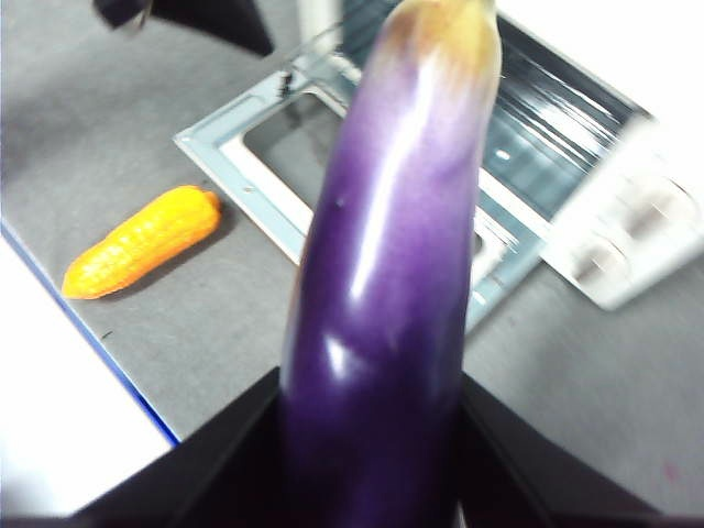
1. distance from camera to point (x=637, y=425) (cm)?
39.1 cm
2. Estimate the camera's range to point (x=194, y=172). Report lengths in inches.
18.2 in
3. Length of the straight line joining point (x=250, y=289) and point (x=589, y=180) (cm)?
27.0 cm
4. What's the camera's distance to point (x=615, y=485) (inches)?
2.8 in
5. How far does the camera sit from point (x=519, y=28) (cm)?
29.4 cm
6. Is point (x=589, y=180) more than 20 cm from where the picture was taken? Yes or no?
yes
